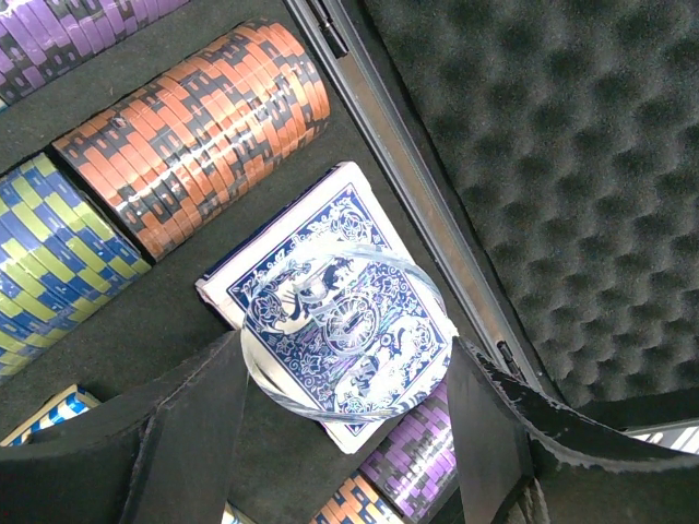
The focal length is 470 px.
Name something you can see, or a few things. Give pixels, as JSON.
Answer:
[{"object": "clear round disc", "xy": [345, 329]}]

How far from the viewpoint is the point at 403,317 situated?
0.179 meters

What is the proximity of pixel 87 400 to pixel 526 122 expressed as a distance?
0.543ft

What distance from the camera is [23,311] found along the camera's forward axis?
113 millimetres

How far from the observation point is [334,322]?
164mm

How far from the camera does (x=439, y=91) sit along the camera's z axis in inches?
6.80

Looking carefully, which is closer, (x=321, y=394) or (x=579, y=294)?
(x=321, y=394)

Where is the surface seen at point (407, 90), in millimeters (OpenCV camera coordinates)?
(22, -63, 173)

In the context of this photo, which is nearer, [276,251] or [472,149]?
[276,251]

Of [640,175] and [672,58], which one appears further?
[640,175]

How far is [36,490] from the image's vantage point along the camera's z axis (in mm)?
77

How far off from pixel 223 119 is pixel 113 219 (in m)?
0.038

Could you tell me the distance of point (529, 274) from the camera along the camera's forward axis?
8.43 inches

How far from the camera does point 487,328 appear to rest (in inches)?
8.38

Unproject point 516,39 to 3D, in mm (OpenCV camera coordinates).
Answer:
(58, -77, 161)

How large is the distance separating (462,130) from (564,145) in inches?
1.59

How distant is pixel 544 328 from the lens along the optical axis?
23.1 centimetres

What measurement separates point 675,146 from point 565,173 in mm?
41
